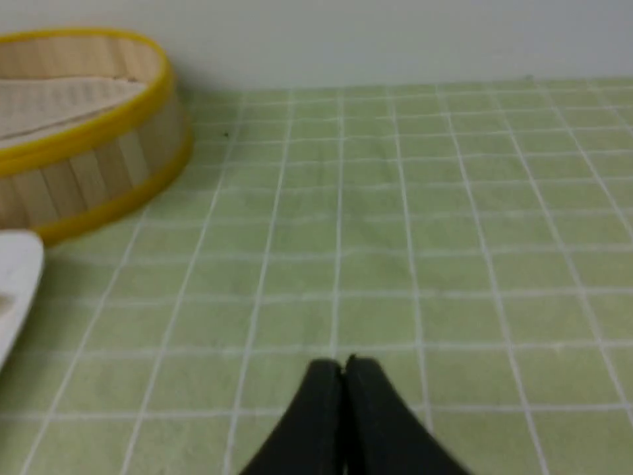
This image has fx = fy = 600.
What distance separates the point at <85, 338> from the camera? No need to be exact.
345 millimetres
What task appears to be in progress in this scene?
The scene suggests a tabletop manipulation task, but the specific task cannot be determined from this view.
Give the 3D distance separating the basket at <49, 171> and the point at <47, 373>. No need to be exact.
137 millimetres
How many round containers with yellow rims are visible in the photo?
There is one round container with yellow rims.
Work out how far the basket at <49, 171> is from the camera's viewpoint. No need to be exact.
392 millimetres
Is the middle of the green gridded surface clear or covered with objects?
Clear of objects
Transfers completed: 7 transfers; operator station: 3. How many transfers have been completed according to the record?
According to the record, 7 transfers have been completed.
